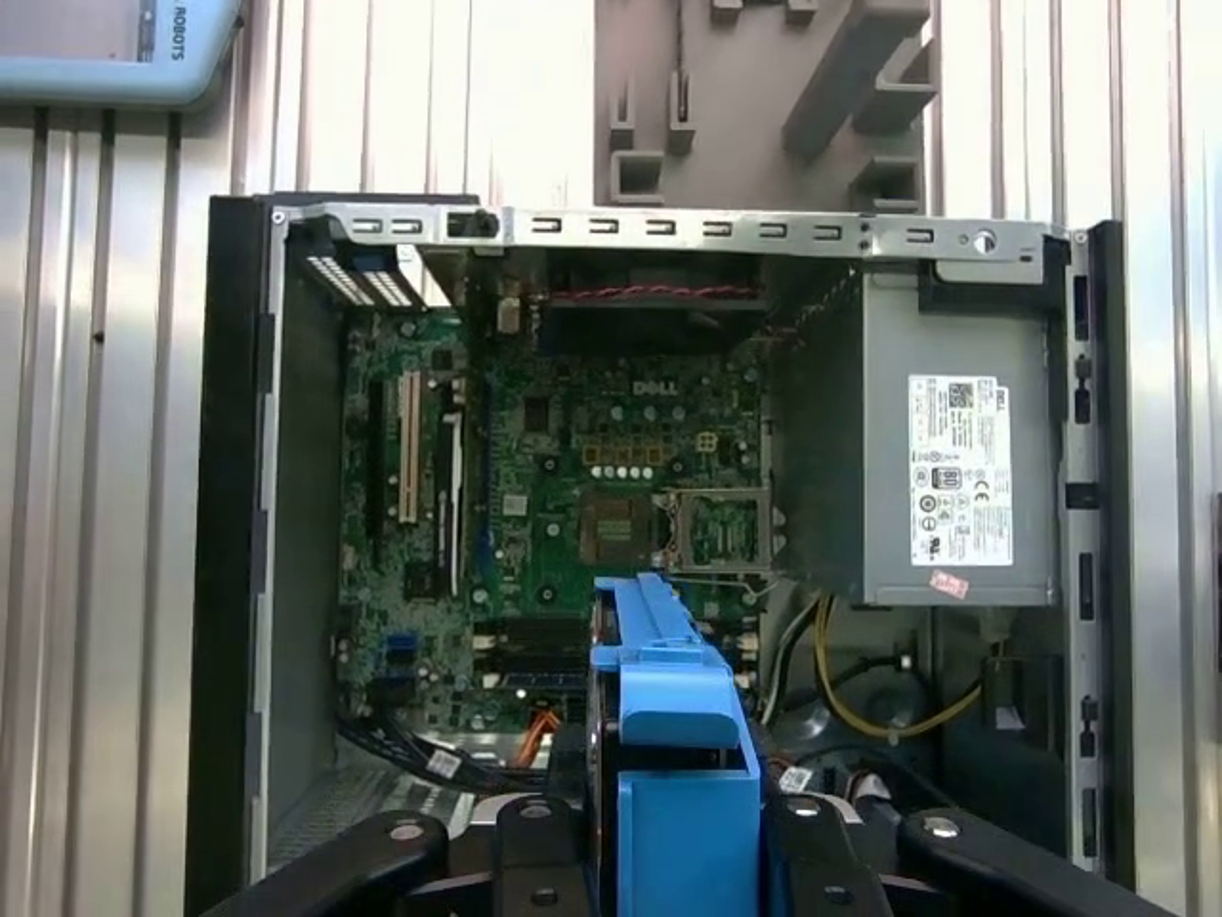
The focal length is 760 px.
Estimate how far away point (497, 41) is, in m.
0.475
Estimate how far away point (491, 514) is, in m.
0.441
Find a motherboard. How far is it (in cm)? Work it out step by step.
Location: (516, 469)
Opposite edges: (343, 509), (772, 523)
Apparent size = sqrt((772 - 343)^2 + (523 - 509)^2) = 429 px
Real size: about 24.6 cm
Distance = focal length * real size / apparent size = 760 * 24.6 / 429 = 43.6 cm
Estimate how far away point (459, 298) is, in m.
0.402
